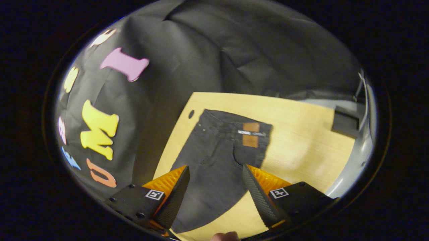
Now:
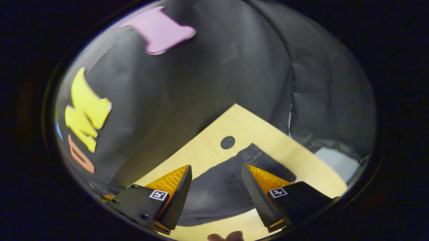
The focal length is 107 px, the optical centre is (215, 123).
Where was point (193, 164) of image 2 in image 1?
[180, 138]
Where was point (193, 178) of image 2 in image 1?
[182, 145]
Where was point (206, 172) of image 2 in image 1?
[187, 137]
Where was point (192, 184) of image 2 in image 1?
[183, 149]
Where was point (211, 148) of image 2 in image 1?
[187, 122]
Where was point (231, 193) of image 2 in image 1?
[202, 140]
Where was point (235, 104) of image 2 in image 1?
[194, 92]
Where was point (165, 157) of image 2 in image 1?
[163, 144]
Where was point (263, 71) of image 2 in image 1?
[200, 64]
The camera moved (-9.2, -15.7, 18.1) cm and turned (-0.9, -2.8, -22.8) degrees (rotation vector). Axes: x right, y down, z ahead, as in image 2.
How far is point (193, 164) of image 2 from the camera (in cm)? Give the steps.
Same point in image 1: (180, 138)
Lens distortion: too large to triangulate
Depth: about 34.8 cm
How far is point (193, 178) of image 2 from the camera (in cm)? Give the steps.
Same point in image 1: (182, 145)
Lens distortion: too large to triangulate
Depth: about 30.7 cm
